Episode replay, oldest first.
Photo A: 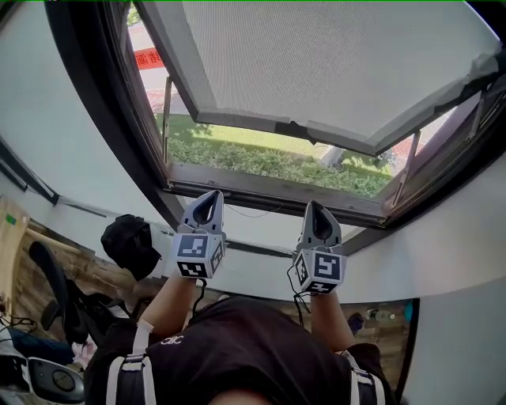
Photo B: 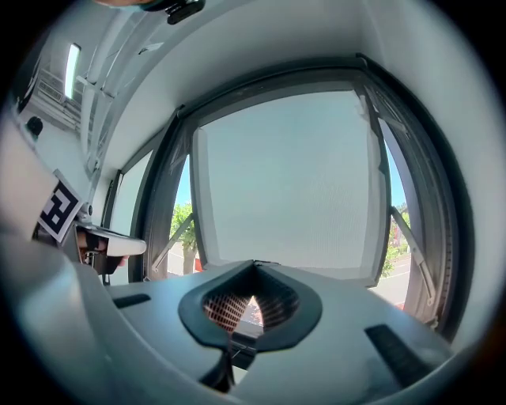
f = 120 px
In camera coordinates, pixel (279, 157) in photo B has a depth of 425 millimetres.
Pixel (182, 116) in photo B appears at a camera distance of 460 millimetres.
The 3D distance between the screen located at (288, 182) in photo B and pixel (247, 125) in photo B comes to 301 millimetres.
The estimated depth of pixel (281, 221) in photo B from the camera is 435 millimetres.
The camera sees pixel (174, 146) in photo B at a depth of 452 millimetres.
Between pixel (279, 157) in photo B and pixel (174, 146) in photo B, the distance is 461 millimetres.
